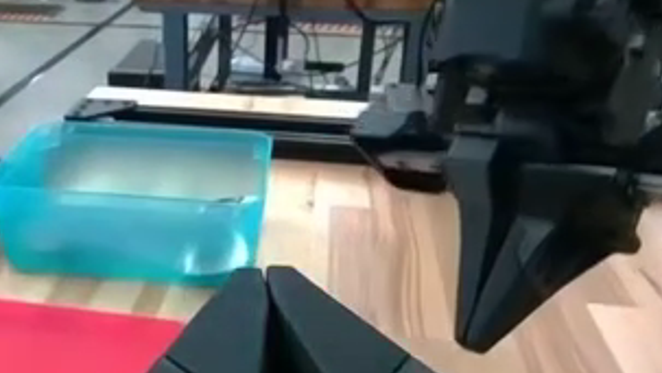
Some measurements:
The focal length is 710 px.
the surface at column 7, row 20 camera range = 459.7 cm
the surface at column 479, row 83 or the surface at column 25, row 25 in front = The surface at column 479, row 83
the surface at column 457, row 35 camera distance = 28.1 cm
